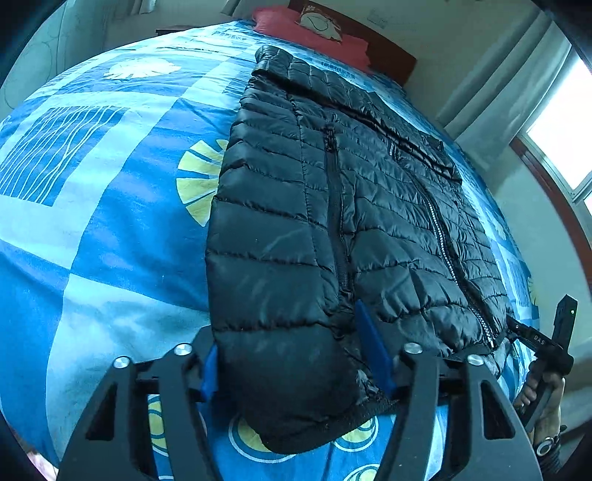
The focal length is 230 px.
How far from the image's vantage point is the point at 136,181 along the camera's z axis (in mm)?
129

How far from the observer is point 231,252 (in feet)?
0.366

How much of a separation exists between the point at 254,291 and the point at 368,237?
95 mm

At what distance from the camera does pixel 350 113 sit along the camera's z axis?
32.2 cm

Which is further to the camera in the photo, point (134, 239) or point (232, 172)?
point (232, 172)

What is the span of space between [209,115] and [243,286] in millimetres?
205

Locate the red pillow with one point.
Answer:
(293,35)

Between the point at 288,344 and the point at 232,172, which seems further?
the point at 232,172

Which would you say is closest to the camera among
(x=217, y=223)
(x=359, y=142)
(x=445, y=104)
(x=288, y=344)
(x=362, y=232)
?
(x=288, y=344)

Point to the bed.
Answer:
(92,222)

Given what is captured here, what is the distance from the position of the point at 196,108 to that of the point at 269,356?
0.255 meters

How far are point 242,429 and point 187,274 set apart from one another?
8.8cm

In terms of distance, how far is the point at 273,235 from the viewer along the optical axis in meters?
0.128

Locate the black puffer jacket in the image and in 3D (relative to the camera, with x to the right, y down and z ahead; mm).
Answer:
(333,207), at (26, -30, 170)

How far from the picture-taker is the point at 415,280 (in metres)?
0.142

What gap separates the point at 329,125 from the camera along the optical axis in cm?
24.9

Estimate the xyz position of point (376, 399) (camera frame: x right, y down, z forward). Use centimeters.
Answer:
(3.7, 7.3, 8.6)

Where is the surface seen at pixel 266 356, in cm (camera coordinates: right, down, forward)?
(-1.4, 4.6, 8.7)

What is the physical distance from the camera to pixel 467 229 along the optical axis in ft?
1.043

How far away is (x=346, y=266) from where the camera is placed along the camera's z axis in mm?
142
